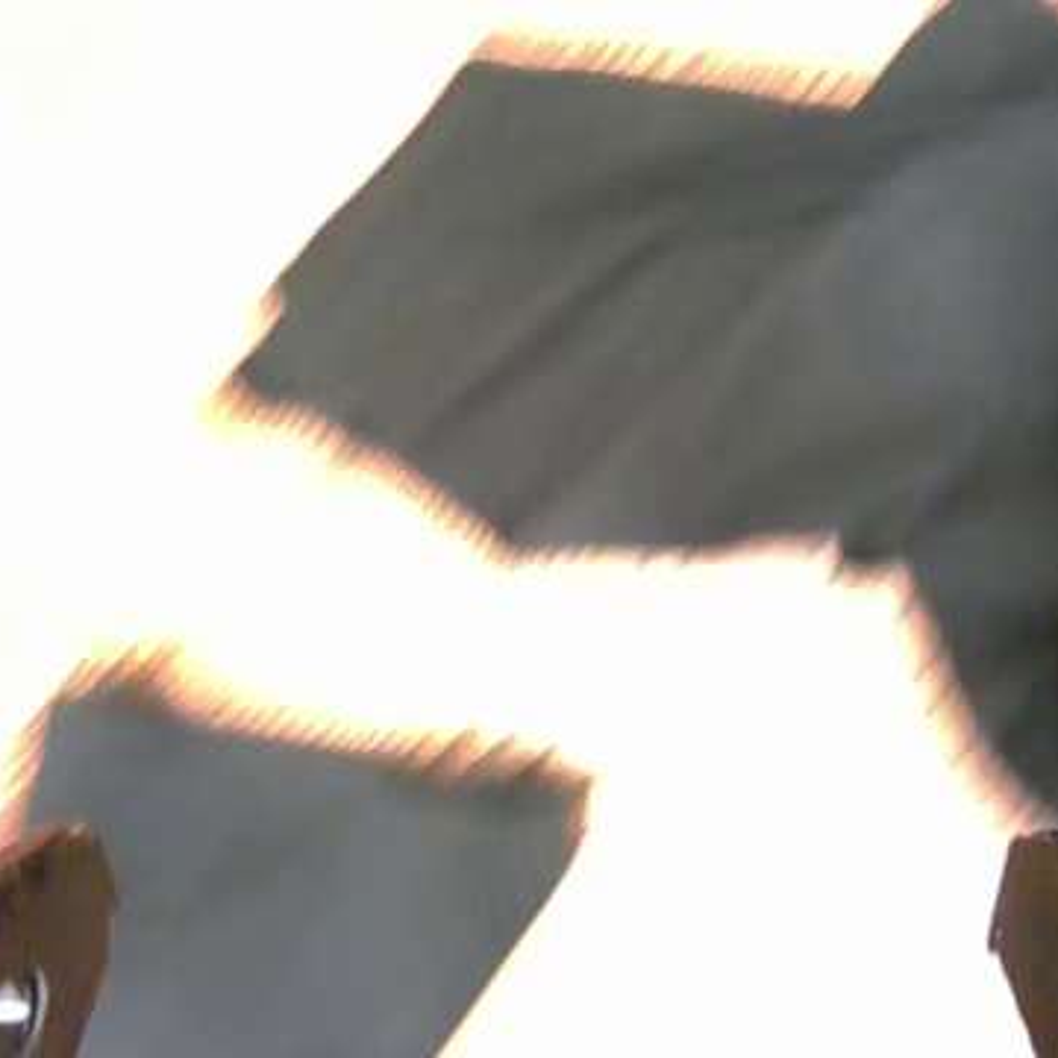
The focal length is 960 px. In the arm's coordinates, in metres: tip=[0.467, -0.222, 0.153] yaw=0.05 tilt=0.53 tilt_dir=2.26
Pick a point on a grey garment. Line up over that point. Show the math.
Grey garment: pixel (336, 886)
Where the gripper would land: (759, 653)
Error right in the picture ≈ -0.127 m
Error up in the picture ≈ -0.080 m
Picture right, in the arm's axes = (cos(yaw), sin(yaw)) = (cos(0.05), sin(0.05)) = (0.999, 0.050)
Picture up, in the arm's axes = (-sin(yaw), cos(yaw)) = (-0.050, 0.999)
Move = error right * picture right + error up * picture up = -0.127 * (0.999, 0.050) + (-0.080) * (-0.050, 0.999) = (-0.123, -0.086) m
Goal = tip + move = (0.467, -0.222) + (-0.123, -0.086) = (0.344, -0.308) m
Length of the move = sqrt((-0.123)^2 + (-0.086)^2) = 0.150 m
Lined up to begin with (within 0.02 m)? 0.150 >= 0.02, so no
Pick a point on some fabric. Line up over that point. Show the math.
Fabric: pixel (1041, 324)
Where the gripper would land: (759, 653)
Error right in the picture ≈ 0.065 m
Error up in the picture ≈ 0.080 m
Picture right, in the arm's axes = (cos(yaw), sin(yaw)) = (cos(0.05), sin(0.05)) = (0.999, 0.050)
Picture up, in the arm's axes = (-sin(yaw), cos(yaw)) = (-0.050, 0.999)
Move = error right * picture right + error up * picture up = 0.065 * (0.999, 0.050) + 0.080 * (-0.050, 0.999) = (0.061, 0.083) m
Goal = tip + move = (0.467, -0.222) + (0.061, 0.083) = (0.528, -0.139) m
Length of the move = sqrt(0.061^2 + 0.083^2) = 0.103 m
Lined up to begin with (within 0.02 m)? 0.103 >= 0.02, so no
